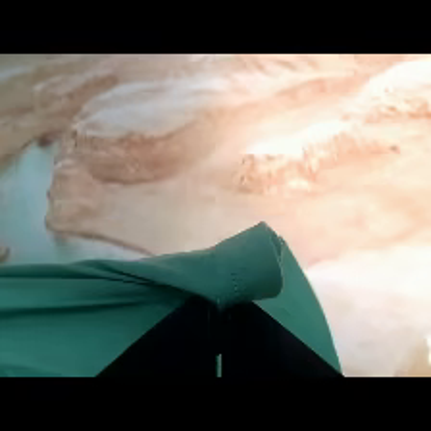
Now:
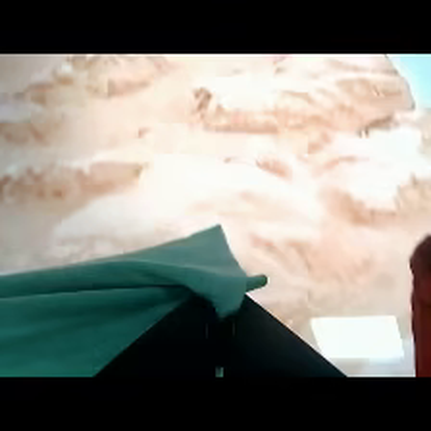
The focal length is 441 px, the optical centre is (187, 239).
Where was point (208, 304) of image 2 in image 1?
on the gripper
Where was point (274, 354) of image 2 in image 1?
on the gripper
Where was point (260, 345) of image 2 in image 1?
on the gripper
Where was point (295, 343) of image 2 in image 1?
on the gripper
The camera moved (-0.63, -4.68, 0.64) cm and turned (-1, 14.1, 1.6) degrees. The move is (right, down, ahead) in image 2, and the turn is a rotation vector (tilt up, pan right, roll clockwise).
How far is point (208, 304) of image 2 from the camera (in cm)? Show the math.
Same point in image 1: it moves with the camera, so can't triangulate
Depth ≈ 14.4 cm
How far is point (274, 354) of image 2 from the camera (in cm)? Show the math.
Same point in image 1: it moves with the camera, so can't triangulate
Depth ≈ 10.6 cm
